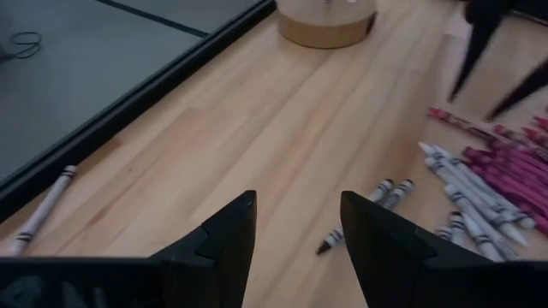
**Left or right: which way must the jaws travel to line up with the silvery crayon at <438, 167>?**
I'm going with right.

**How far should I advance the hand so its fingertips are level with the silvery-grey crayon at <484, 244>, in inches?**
Estimated 2.8 in.

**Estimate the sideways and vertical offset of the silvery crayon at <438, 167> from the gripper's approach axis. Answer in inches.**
Aligning the claw with the silvery crayon at <438, 167> in gripper coordinates takes 5.3 in to the right and 1.5 in down.

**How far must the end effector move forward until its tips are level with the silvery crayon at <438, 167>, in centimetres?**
Close to 13.1 cm.

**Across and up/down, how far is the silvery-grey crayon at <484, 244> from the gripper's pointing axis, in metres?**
Aligning the claw with the silvery-grey crayon at <484, 244> in the gripper's own frame takes 0.143 m to the right and 0.074 m down.

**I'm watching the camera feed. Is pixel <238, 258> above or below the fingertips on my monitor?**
Pixel <238, 258> appears below the fingertips in the photo.

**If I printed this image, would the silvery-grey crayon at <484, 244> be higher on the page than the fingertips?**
No.

